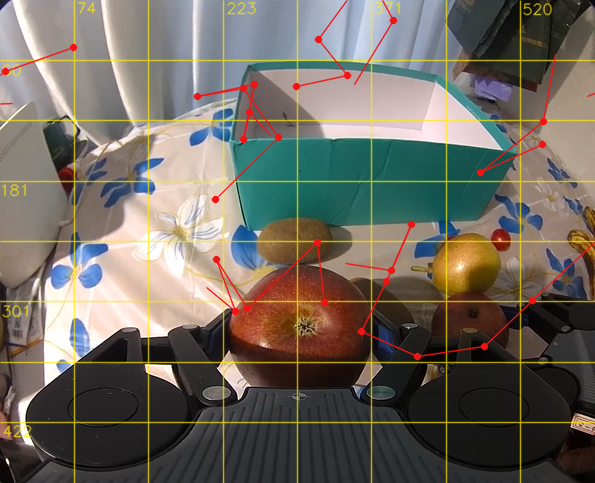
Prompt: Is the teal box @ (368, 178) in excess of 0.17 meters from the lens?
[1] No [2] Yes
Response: 2

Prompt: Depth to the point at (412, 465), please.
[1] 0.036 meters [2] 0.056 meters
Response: 1

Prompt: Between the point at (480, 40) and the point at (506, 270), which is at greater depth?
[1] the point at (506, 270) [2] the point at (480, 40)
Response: 2

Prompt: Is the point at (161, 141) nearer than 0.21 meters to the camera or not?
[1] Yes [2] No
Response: 2

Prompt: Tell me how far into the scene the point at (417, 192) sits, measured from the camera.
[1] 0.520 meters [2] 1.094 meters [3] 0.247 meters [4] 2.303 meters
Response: 3

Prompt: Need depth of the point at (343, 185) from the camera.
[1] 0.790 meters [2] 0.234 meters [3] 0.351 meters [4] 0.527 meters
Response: 2

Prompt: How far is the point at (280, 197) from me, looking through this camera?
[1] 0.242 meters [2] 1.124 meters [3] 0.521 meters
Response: 1

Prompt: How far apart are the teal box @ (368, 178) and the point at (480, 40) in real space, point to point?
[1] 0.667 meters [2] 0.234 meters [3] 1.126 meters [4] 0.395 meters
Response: 4

